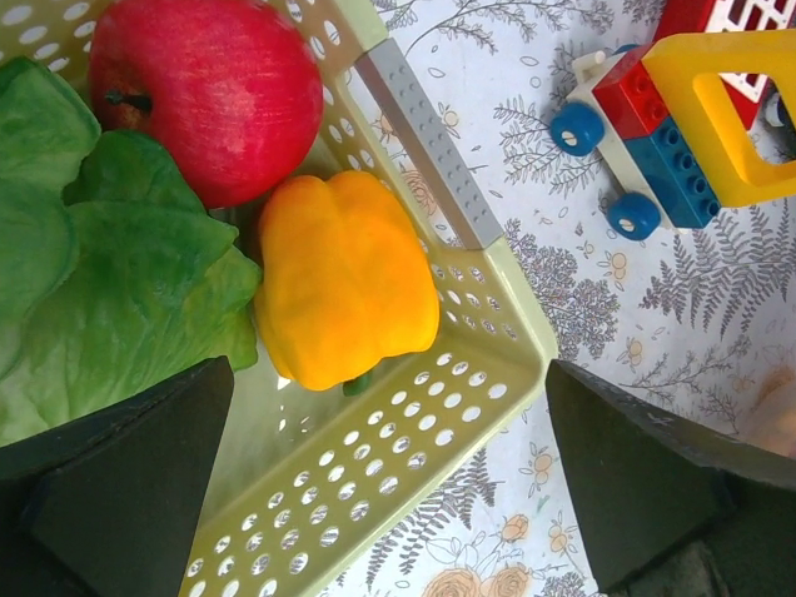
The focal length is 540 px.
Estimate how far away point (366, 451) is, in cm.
24.5
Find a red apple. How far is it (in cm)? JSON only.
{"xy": [205, 80], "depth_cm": 16.2}
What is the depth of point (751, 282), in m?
0.375
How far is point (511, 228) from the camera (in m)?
0.297
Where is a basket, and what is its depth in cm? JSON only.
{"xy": [363, 449], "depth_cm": 24.6}
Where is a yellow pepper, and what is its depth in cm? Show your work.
Location: (346, 303)
Endpoints: (296, 178), (371, 367)
Size in pixels = √((371 - 296)² + (367 - 178)²) = 203 px
Physical size ≈ 7.7 cm
Depth = focal length × physical size / size in pixels = 540 × 7.7 / 203 = 20.5 cm
